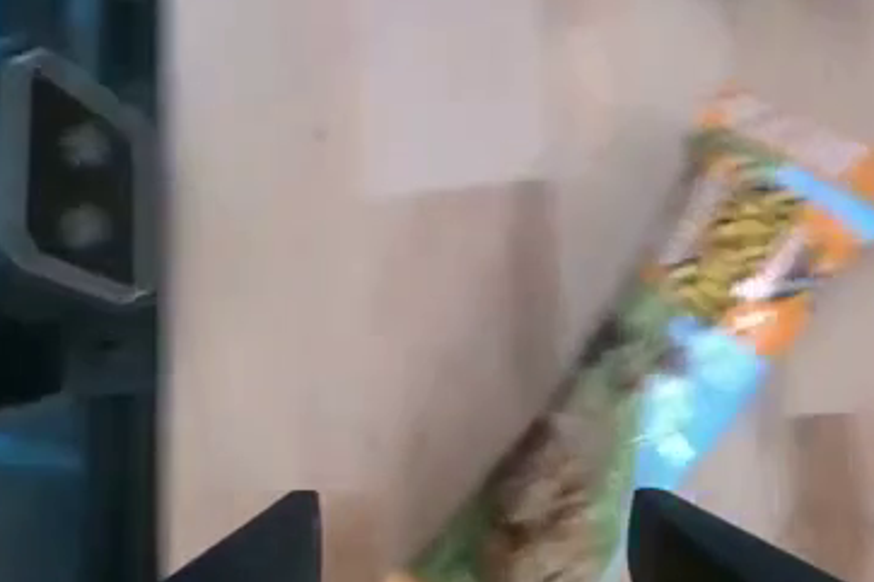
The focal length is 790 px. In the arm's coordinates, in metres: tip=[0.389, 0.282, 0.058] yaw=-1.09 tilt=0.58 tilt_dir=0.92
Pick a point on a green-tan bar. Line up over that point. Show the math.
Green-tan bar: pixel (583, 518)
Where the gripper would land: (525, 517)
Offset right in the image ≈ 0.011 m
Offset up in the image ≈ 0.000 m
Image right, in the arm's axes = (cos(yaw), sin(yaw)) = (cos(-1.09), sin(-1.09)) = (0.462, -0.887)
Image up, in the arm's axes = (-sin(yaw), cos(yaw)) = (0.887, 0.462)
Move = offset right × image right + offset up × image up = 0.011 × (0.462, -0.887) + 0.000 × (0.887, 0.462) = (0.005, -0.010) m
New position = tip + move = (0.389, 0.282) + (0.005, -0.010) = (0.394, 0.272) m
Length of the move = √(0.005² + (-0.010)²) = 0.011 m
Lined up already (within 0.02 m)? 0.011 < 0.02, so yes
